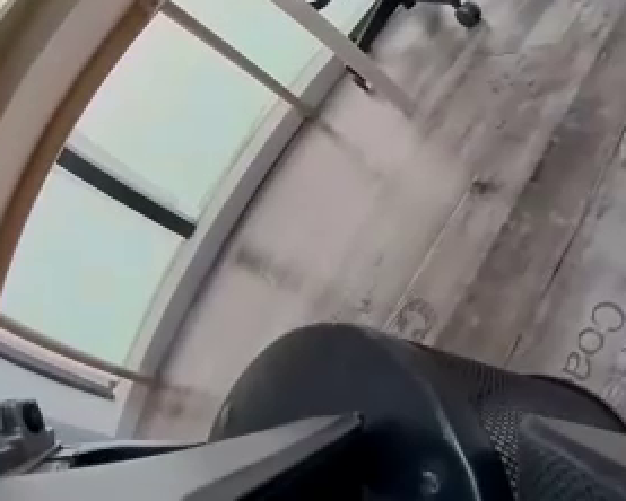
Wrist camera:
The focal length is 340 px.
Q1. Checking: how far is the surface at (493, 213) from my camera right now?
A) 83.6 cm
B) 11.1 cm
C) 42.6 cm
D) 21.7 cm
A1. C

Q2. Checking: how far is the surface at (168, 80) from my camera right now?
A) 143.7 cm
B) 90.4 cm
A2. A

Q3. Checking: how far is the surface at (389, 147) from my camera right now?
A) 36.6 cm
B) 18.0 cm
C) 8.9 cm
D) 74.3 cm
A3. D

